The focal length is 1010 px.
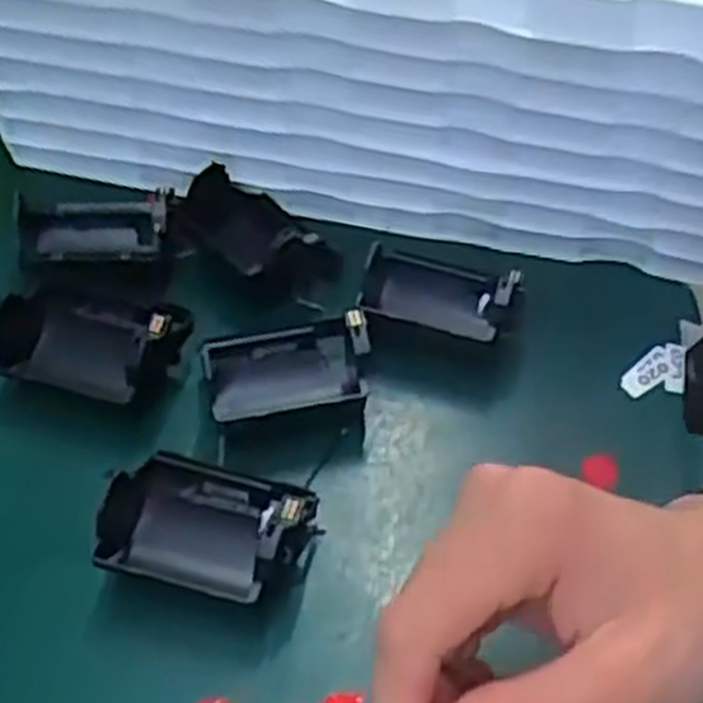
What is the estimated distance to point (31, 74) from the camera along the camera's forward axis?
51.5cm

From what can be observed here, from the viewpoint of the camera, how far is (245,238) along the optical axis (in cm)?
49.7

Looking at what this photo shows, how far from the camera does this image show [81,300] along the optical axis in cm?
47.6

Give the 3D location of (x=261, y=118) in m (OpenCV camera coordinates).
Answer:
(-0.043, -0.114, 0.500)

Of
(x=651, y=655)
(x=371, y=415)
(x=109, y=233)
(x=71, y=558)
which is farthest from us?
(x=109, y=233)

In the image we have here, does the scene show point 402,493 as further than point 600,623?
Yes

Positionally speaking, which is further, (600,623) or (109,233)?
(109,233)

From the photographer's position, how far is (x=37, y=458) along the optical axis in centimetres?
43.8

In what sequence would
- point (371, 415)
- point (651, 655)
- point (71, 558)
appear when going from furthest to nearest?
point (371, 415), point (71, 558), point (651, 655)

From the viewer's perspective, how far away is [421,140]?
0.483 m

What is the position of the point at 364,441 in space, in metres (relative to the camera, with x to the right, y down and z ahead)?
(0.006, 0.040, 0.453)

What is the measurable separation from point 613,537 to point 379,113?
276 millimetres

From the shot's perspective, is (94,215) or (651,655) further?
(94,215)

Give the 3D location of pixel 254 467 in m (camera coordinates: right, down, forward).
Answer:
(-0.040, 0.049, 0.437)

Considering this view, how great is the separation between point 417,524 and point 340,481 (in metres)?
0.040

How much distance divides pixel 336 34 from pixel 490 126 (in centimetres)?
8.1

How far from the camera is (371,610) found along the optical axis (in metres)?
0.389

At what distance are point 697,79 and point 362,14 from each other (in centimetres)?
14.8

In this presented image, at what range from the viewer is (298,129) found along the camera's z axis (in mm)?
499

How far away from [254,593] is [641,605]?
0.154 metres

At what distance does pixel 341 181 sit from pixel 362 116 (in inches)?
1.70

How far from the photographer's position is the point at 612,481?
0.433 meters

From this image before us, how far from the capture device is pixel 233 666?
1.225 ft
